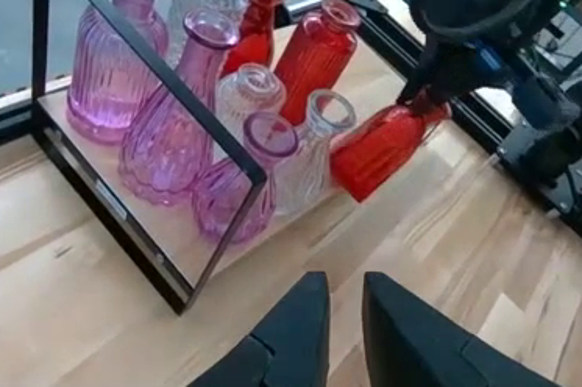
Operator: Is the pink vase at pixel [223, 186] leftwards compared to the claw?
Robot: Yes
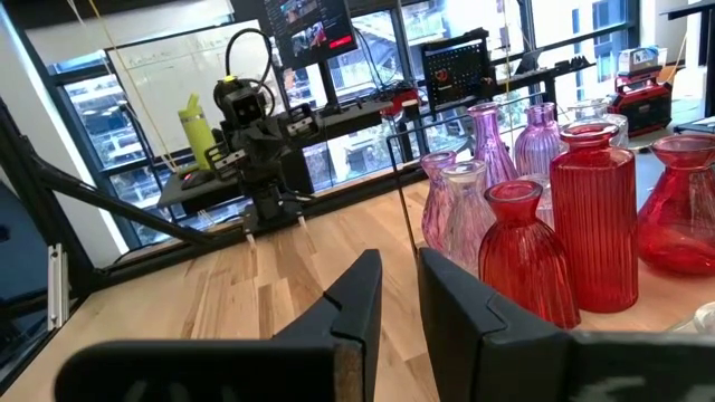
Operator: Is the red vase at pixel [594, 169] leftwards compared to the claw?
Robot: No
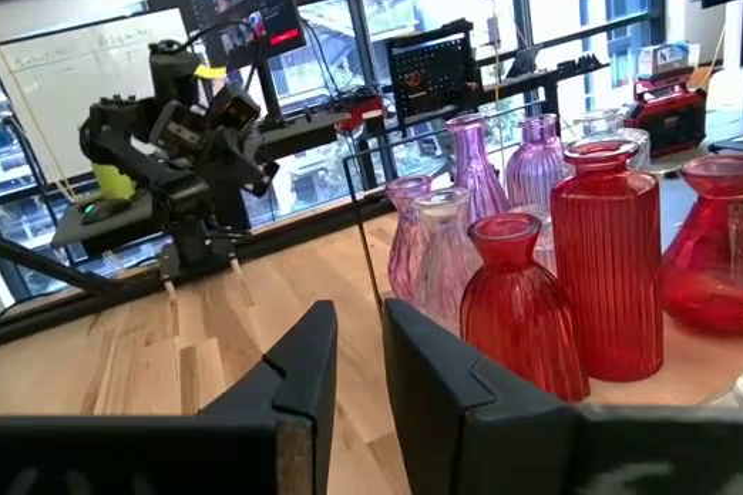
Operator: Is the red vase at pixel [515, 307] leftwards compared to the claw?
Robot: No
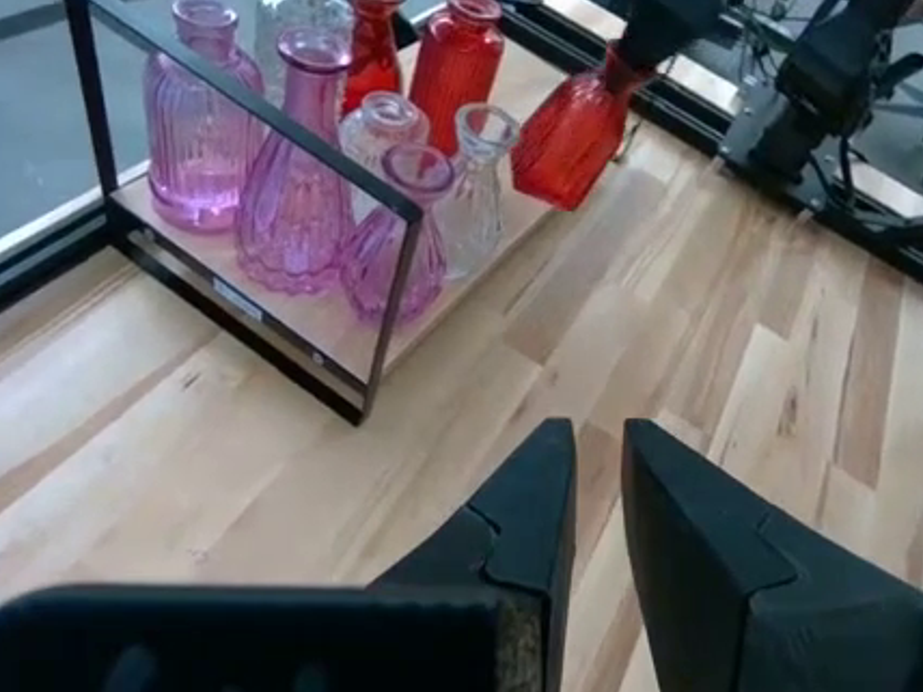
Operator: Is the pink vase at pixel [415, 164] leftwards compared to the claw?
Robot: Yes
